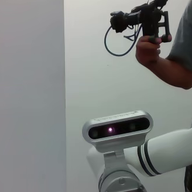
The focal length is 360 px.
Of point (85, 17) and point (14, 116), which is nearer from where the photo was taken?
point (14, 116)

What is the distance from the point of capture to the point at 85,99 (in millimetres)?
2755

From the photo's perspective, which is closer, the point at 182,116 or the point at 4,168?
the point at 4,168

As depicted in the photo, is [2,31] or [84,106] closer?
[2,31]

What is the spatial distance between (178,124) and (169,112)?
11.9 cm

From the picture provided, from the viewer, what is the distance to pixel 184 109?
2.817 m

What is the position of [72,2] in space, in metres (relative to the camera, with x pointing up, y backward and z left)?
(0.715, -2.772, 0.177)

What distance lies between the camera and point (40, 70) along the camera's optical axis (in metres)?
0.884

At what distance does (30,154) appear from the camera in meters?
0.854

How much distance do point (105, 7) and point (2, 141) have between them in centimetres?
213.8

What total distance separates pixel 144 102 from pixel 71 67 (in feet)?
2.068

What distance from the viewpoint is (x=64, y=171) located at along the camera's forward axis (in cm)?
87.3

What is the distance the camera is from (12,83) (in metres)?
0.867

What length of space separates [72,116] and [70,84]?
0.250m

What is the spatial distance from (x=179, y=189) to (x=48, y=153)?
2.205 meters

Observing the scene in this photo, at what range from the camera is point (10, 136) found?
0.850m

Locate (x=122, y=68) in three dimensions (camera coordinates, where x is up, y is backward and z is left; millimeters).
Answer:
(213, -2799, -208)

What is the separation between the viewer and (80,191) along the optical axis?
108.08 inches

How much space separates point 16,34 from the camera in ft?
2.900

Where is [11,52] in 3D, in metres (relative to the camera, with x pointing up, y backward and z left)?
(0.106, -0.876, 0.206)

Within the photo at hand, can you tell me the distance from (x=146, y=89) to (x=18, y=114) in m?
2.036
